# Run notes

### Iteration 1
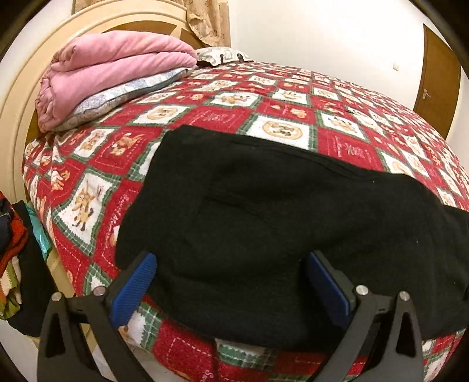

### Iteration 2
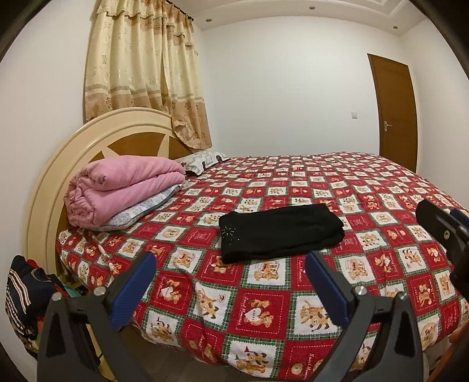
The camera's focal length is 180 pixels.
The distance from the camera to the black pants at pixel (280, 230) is 0.403 m.
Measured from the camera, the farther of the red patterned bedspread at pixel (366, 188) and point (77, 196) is the red patterned bedspread at pixel (366, 188).
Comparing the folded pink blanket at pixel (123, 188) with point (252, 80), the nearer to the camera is the folded pink blanket at pixel (123, 188).
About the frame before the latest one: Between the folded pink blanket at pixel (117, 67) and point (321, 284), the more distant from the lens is the folded pink blanket at pixel (117, 67).
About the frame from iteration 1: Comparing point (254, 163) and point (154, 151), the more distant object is point (154, 151).
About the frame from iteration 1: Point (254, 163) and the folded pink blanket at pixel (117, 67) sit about 0.450 m from each other.
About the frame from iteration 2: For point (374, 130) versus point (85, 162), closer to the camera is point (85, 162).
